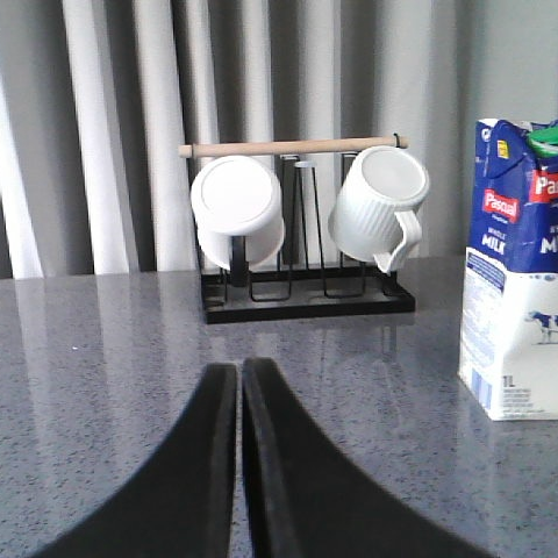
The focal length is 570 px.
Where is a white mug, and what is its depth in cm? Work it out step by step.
Location: (374, 227)
Opposite edges: (360, 259), (408, 153)
Size in the image = sqrt((408 - 360)^2 + (259 - 153)^2) = 116 px
True size: about 11.8 cm
Depth = focal length * true size / size in the image = 570 * 11.8 / 116 = 58.0 cm
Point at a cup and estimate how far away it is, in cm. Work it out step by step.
Location: (235, 191)
Opposite edges: (228, 156), (249, 268)
Size in the image = sqrt((249 - 228)^2 + (268 - 156)^2) = 114 px
True size: about 11.4 cm
Depth = focal length * true size / size in the image = 570 * 11.4 / 114 = 57.0 cm
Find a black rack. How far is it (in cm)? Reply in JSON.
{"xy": [300, 287], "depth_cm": 68.6}
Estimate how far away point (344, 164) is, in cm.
70.7
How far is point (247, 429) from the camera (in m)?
0.098
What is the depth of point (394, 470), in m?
0.356
